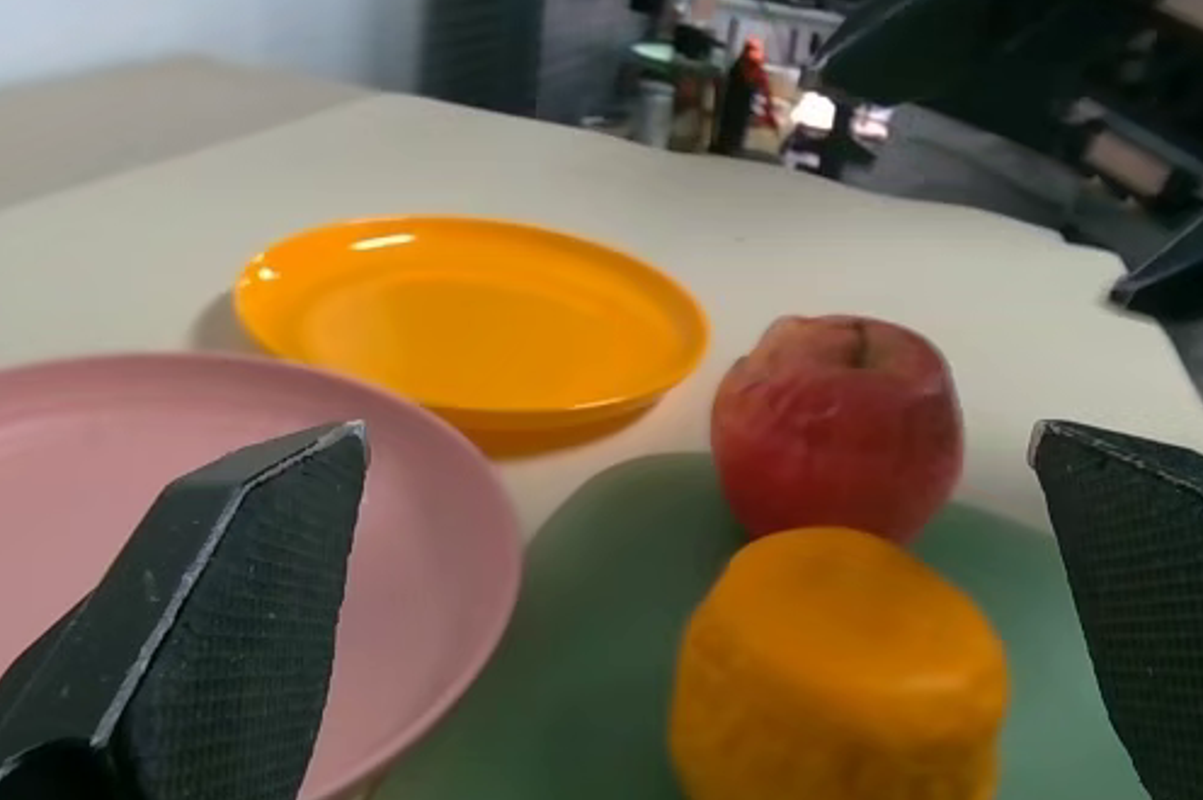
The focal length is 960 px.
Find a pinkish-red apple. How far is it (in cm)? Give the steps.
Location: (835, 427)
Endpoints: (712, 422), (963, 434)
Size in pixels = sqrt((963 - 712)^2 + (434 - 422)^2) = 251 px
Physical size: about 7.5 cm
Distance from the camera = focal length * physical size / size in pixels = 960 * 7.5 / 251 = 28.7 cm
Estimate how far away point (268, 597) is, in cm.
7.6
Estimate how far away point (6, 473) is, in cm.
28.5
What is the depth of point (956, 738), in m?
0.18
